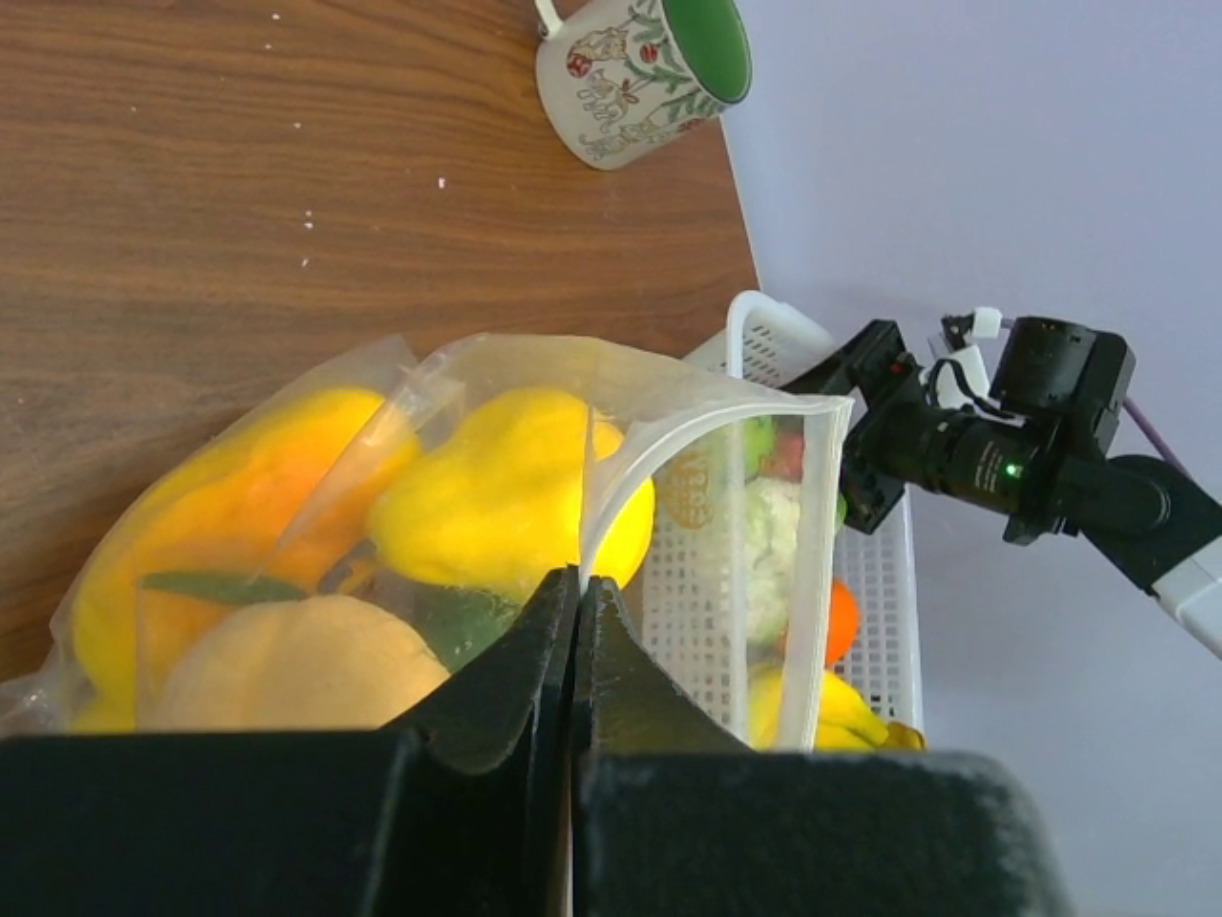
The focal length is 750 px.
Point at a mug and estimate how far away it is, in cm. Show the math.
Pixel: (631, 71)
Edges: (537, 85), (749, 85)
Size in the image = 749 - 537 = 212 px
Physical size: about 14.2 cm
Depth = focal length * physical size / size in the image = 750 * 14.2 / 212 = 50.2 cm
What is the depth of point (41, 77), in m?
0.29
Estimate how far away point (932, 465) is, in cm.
48.7
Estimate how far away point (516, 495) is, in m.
0.21
